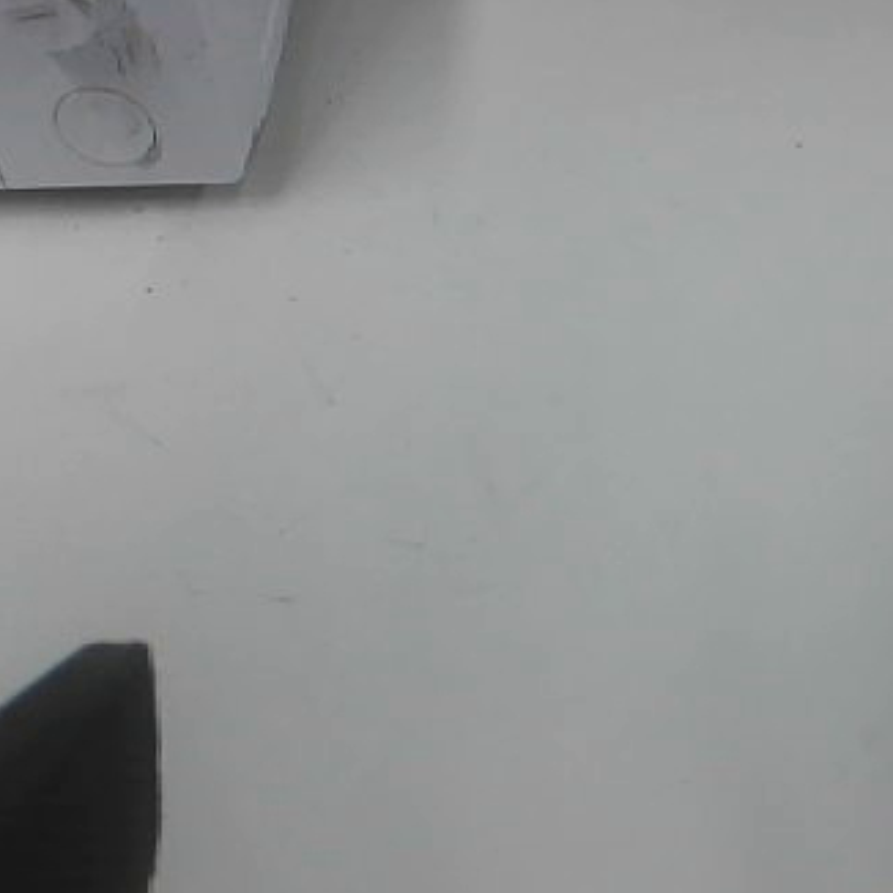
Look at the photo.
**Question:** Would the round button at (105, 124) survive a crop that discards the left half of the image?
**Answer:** no

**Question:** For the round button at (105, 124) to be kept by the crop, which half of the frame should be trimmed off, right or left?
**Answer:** right

